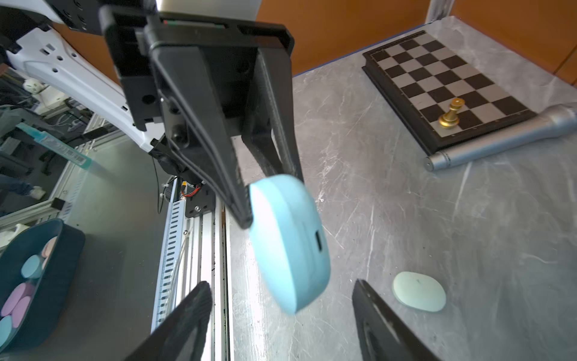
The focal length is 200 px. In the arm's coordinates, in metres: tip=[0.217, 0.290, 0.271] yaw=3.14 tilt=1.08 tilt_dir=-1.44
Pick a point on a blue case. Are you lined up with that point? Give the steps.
Blue case: pixel (287, 235)
Spot straight below the gripper: (279, 290)
Error right in the picture: about 0.011 m
Error up in the picture: about 0.014 m
Picture right, in the arm's axes = (cos(yaw), sin(yaw)) = (cos(3.14), sin(3.14)) = (-1.000, 0.002)
Picture up, in the arm's axes = (-sin(yaw), cos(yaw)) = (-0.002, -1.000)
Move = error right * picture right + error up * picture up = 0.011 * (-1.000, 0.002) + 0.014 * (-0.002, -1.000) = (-0.011, -0.014) m
New position = tip + move = (0.217, 0.290) + (-0.011, -0.014) = (0.206, 0.276) m
Distance to move = sqrt((-0.011)^2 + (-0.014)^2) = 0.018 m
Lined up (within 0.02 m)? 0.018 < 0.02, so yes
